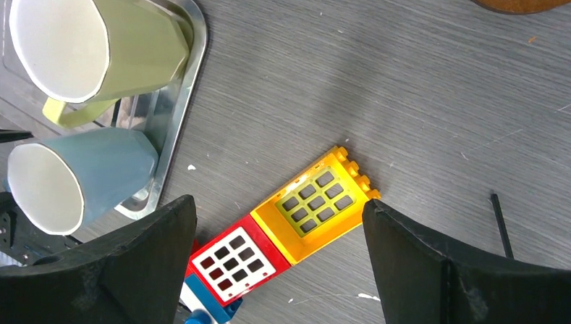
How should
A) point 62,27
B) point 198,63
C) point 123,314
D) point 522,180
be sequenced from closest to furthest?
point 123,314
point 62,27
point 522,180
point 198,63

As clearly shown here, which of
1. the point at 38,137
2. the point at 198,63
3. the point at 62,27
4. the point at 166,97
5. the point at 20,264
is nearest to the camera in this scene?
the point at 62,27

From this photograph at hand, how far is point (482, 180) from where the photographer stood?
0.25 metres

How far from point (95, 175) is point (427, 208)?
28.9 cm

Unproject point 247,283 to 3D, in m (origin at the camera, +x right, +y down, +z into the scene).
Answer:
(-0.038, 0.119, 0.304)

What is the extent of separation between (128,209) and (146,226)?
0.32 metres

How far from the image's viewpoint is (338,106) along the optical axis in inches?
10.80

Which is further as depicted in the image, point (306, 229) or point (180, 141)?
point (180, 141)

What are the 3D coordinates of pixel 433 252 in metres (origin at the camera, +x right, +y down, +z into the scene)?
(0.039, 0.024, 0.081)

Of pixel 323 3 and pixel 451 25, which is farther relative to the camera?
pixel 323 3

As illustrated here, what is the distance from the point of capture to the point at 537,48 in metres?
0.22

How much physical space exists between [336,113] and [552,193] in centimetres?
18.0

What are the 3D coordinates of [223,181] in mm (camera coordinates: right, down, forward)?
(-65, 21, 333)

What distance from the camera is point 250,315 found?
1.228 feet

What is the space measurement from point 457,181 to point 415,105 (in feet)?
0.24

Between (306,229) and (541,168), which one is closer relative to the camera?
(541,168)

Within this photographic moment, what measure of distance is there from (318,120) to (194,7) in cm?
15.3

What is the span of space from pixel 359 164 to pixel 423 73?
0.299ft

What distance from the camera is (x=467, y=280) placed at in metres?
0.07

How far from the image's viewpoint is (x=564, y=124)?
0.23 m

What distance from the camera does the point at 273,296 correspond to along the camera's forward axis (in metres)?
0.35

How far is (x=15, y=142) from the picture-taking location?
0.42m

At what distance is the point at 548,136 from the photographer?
0.23 meters
